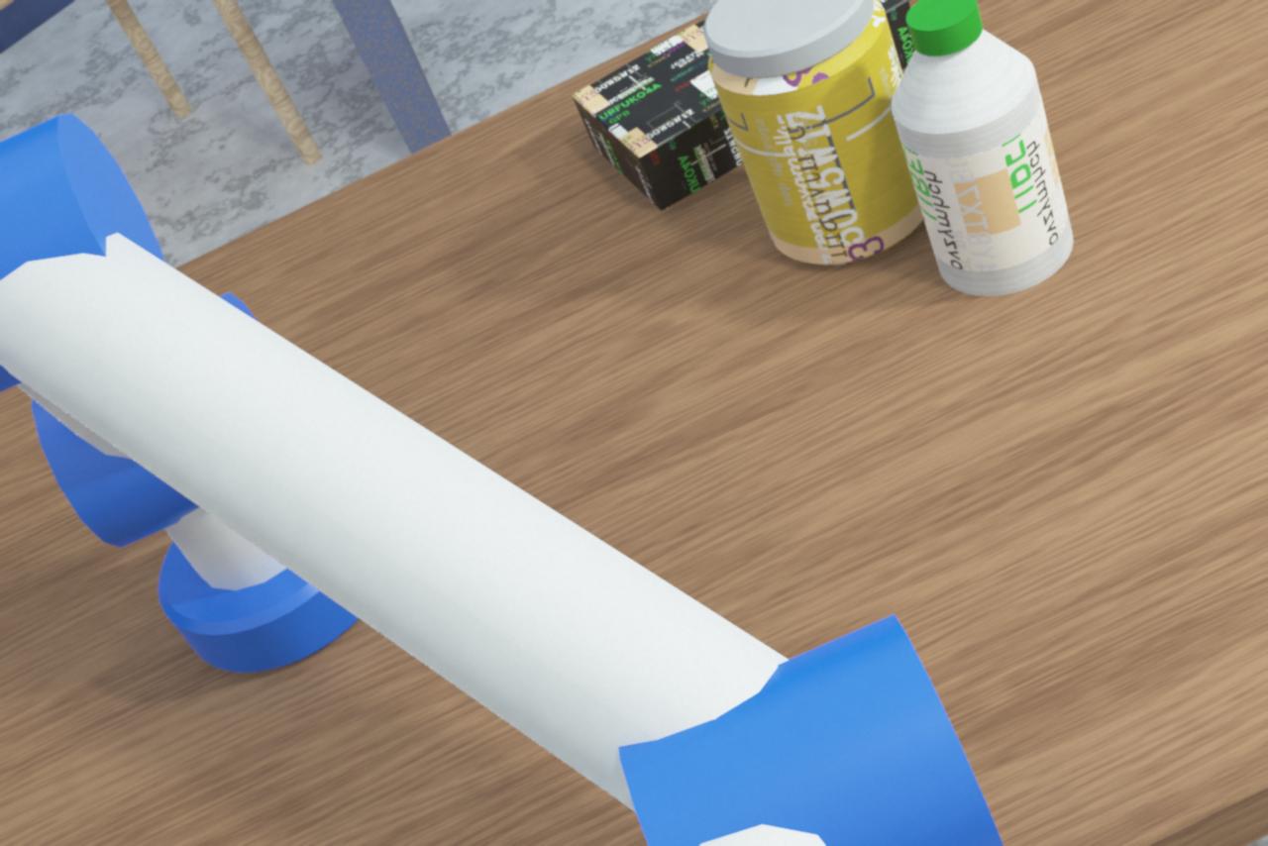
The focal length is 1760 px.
- point (284, 445) compared to point (829, 46), nearer: point (284, 445)
- the bottle at (980, 154) to point (916, 738) straight line: 35 centimetres
- the bottle at (980, 154) z-depth: 75 centimetres
- camera-to-jar at (815, 123) distance: 80 centimetres
- estimated 3D distance, point (1012, 456) to point (284, 445): 32 centimetres
- point (543, 245) minus point (1012, 456) depth: 23 centimetres
- viewer distance to point (879, 789): 47 centimetres
- depth of point (916, 738): 47 centimetres
